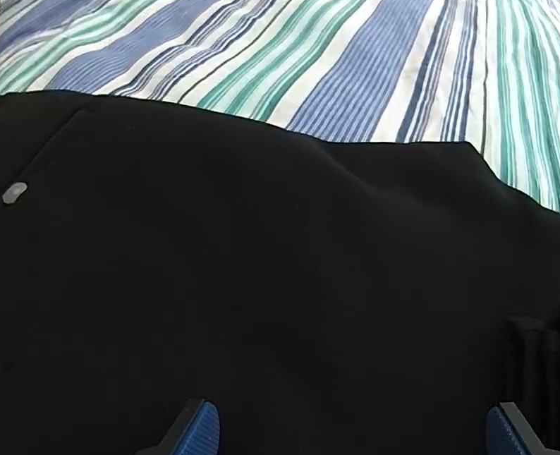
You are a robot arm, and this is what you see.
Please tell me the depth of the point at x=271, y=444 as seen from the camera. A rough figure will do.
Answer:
about 0.12m
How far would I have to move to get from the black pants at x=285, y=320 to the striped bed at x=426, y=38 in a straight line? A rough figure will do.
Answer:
about 0.35m
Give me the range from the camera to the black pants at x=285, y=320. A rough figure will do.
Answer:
about 0.15m
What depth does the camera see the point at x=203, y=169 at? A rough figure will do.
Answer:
about 0.18m
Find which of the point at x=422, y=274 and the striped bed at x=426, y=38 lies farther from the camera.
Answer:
the striped bed at x=426, y=38
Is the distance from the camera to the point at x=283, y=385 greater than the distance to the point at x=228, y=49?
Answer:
no
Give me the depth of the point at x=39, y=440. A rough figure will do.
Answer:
about 0.11m
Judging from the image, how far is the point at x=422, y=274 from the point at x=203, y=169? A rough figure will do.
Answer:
about 0.10m
